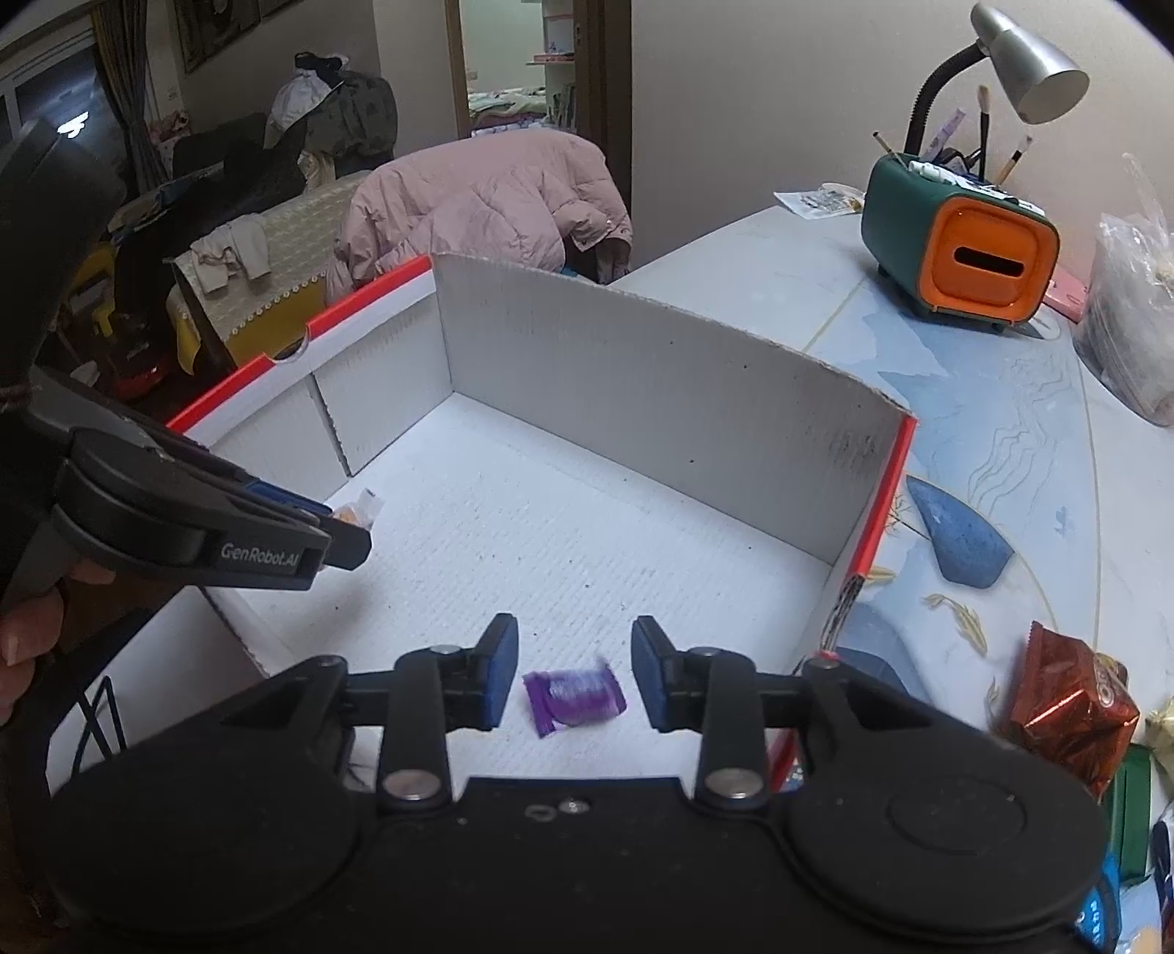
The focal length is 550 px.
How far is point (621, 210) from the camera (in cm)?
92.4
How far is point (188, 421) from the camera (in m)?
0.207
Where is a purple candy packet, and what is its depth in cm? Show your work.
Position in the image: (577, 697)
Edges: (531, 706), (618, 684)
Size in pixels = √((618 - 531)² + (706 - 684)²) = 90 px
Real size ≈ 3.8 cm
Depth = focal length · real size / size in pixels = 550 · 3.8 / 90 = 23.2 cm
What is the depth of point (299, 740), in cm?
6.1
